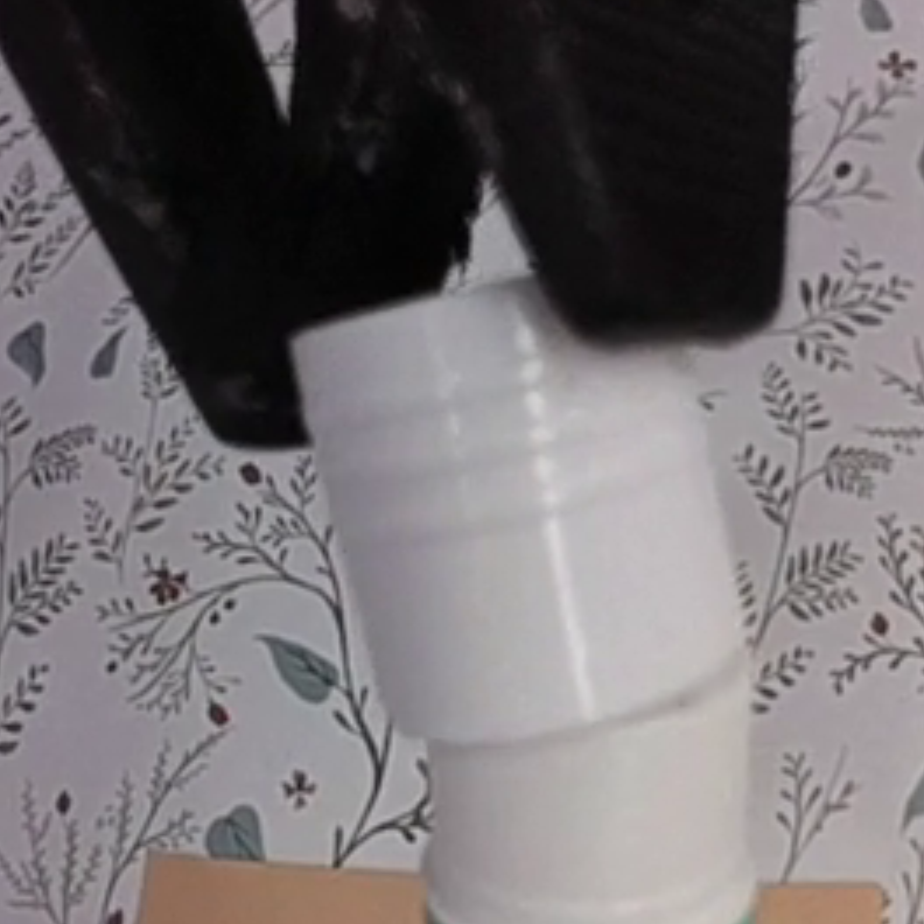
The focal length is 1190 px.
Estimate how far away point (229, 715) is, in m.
0.360
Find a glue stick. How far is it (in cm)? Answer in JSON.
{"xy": [512, 467], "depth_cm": 5.2}
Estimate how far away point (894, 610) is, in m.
0.345
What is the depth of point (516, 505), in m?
0.052
